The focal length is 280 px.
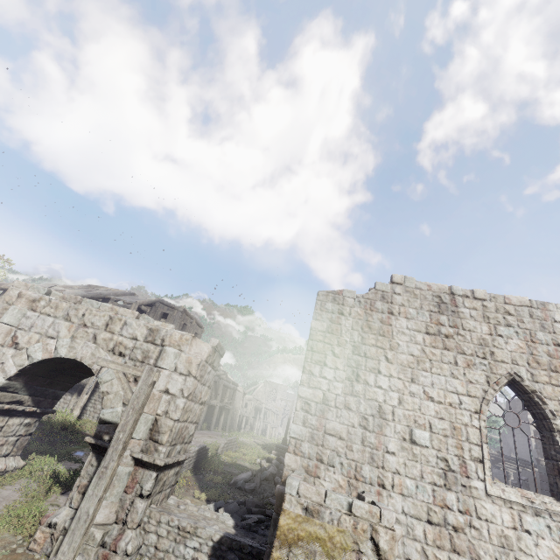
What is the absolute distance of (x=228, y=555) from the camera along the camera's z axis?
6.82 metres

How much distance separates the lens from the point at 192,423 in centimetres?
952

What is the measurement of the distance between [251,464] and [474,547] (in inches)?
519

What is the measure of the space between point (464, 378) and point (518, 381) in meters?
1.52

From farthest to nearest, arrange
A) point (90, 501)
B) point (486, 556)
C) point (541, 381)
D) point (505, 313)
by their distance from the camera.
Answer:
point (505, 313)
point (541, 381)
point (486, 556)
point (90, 501)

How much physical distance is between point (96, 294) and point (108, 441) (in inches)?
575

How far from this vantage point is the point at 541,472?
20047 millimetres

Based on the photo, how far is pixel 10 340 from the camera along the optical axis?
29.9ft

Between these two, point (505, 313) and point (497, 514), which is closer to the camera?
point (497, 514)

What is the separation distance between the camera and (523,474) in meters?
32.8

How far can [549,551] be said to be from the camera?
6582 mm

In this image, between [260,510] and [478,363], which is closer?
[478,363]

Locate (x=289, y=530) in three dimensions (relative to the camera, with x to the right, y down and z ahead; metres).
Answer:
(0.17, 4.62, 5.16)

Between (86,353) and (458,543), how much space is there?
1136cm

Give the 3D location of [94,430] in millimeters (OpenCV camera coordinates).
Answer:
(-10708, 8642, 16125)

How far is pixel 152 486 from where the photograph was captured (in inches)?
292

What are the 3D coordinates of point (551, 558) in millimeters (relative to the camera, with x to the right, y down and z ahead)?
(6326, 6489, 6520)

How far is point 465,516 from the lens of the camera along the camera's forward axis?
277 inches

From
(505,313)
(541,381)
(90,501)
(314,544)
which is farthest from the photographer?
(505,313)

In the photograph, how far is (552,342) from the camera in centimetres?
881

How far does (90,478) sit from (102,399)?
6.30 feet

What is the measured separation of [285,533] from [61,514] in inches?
233

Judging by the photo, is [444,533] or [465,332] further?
[465,332]
